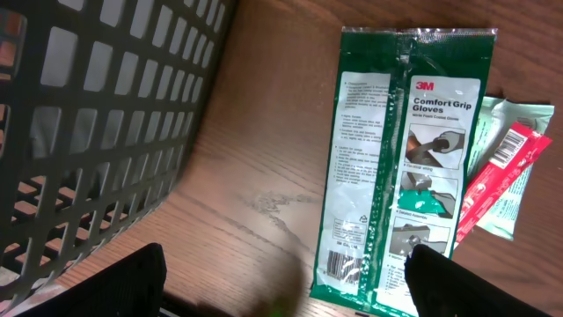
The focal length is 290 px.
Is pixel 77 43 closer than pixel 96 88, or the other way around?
pixel 77 43

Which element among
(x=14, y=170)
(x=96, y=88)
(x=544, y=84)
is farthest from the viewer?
(x=544, y=84)

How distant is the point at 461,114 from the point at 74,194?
30.9cm

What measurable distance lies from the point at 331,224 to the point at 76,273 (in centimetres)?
35.1

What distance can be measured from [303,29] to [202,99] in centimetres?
13.2

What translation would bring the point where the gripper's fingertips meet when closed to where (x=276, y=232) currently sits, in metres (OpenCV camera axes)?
(-0.006, 0.051, 0.236)

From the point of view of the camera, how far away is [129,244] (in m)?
0.366

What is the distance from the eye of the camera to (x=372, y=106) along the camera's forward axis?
286mm

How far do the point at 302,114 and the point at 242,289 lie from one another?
0.726ft

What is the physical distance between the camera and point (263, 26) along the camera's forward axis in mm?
310

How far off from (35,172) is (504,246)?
389mm

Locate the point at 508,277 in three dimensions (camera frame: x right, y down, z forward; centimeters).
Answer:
(23.4, 12.3, 29.4)

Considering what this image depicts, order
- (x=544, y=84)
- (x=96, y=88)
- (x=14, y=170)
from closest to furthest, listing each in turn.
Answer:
1. (x=14, y=170)
2. (x=96, y=88)
3. (x=544, y=84)

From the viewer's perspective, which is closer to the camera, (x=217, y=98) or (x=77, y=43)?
(x=77, y=43)

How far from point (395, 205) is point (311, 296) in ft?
0.461

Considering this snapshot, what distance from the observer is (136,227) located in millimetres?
360

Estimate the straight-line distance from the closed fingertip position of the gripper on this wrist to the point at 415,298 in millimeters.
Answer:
45

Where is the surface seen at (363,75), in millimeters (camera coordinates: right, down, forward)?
(81, -84, 287)

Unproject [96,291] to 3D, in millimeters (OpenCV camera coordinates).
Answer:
(-43, 30, 64)

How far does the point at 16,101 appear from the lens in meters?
0.113

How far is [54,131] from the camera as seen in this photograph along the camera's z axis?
0.441 ft

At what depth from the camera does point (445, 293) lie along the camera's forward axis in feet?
0.243

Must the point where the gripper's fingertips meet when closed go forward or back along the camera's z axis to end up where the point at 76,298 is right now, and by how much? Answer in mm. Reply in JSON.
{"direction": "back", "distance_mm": 35}

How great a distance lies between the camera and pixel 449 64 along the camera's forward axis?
0.860ft

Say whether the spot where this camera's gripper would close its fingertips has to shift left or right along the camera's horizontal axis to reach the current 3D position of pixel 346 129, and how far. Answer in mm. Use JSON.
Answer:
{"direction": "right", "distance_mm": 66}

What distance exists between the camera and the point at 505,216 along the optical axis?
273 mm

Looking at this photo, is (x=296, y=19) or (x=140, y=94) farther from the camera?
(x=296, y=19)
